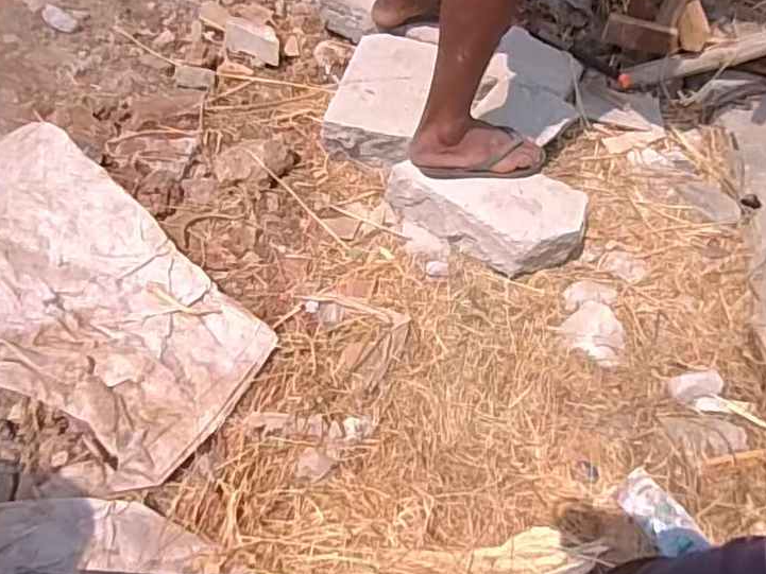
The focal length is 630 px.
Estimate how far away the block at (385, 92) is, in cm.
125.4
